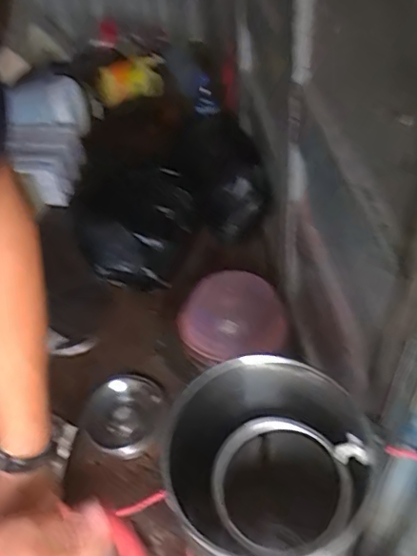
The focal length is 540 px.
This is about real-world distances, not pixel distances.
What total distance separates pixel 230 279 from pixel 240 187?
0.28 metres

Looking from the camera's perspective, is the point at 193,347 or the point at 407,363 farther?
the point at 193,347

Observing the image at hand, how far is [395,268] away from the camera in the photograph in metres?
0.74

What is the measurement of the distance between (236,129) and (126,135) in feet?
1.52

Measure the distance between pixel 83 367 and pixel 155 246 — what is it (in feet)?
1.35

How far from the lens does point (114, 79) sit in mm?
2353

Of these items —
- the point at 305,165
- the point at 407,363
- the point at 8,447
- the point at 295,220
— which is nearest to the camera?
the point at 8,447

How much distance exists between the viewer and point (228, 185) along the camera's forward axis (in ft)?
5.39

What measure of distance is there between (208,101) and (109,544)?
1947mm

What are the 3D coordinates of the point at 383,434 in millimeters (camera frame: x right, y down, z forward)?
(213, 190, 663)

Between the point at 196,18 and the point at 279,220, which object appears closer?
the point at 279,220

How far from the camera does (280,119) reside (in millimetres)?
1505

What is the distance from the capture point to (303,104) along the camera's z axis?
1.07 metres

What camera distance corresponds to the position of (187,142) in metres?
1.85

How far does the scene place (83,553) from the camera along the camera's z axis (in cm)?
45.7

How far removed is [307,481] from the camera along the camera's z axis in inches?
33.76

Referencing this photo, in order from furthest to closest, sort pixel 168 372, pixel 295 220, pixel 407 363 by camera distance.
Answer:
pixel 168 372 > pixel 295 220 > pixel 407 363

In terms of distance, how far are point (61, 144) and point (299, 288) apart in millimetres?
1181

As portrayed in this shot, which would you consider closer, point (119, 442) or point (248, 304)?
point (119, 442)

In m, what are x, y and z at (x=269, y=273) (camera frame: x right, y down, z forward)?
(0.180, -0.013, 1.579)

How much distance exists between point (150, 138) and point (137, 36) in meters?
0.95

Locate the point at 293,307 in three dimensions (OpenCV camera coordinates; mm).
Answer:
(237, 80, 1503)

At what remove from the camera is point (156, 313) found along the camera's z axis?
5.366ft
